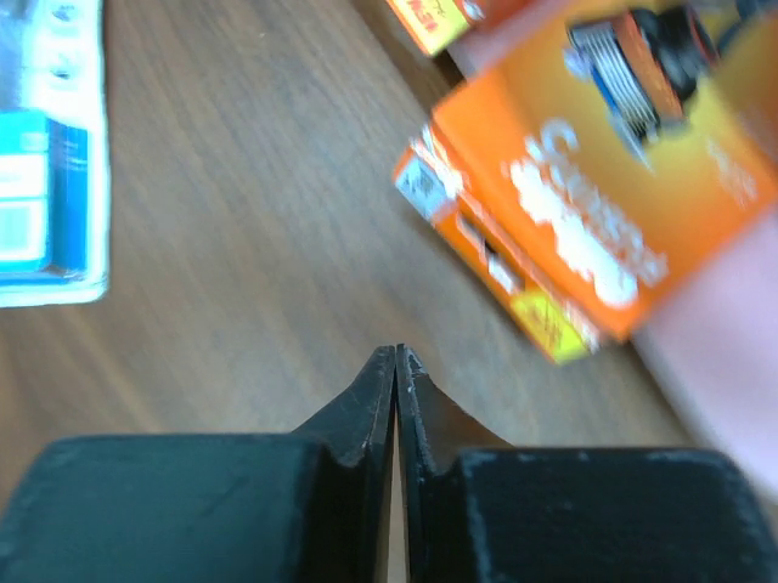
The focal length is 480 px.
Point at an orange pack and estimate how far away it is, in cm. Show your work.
Pixel: (596, 167)
Opposite edges: (534, 34), (723, 245)
Size in pixels = sqrt((723 - 534)**2 + (245 - 34)**2) = 283 px
True size ~ 9.8 cm
Depth = focal length * true size / size in pixels = 480 * 9.8 / 283 = 16.6 cm
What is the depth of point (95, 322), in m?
0.217
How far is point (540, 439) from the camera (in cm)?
21.1
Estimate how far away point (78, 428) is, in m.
0.214
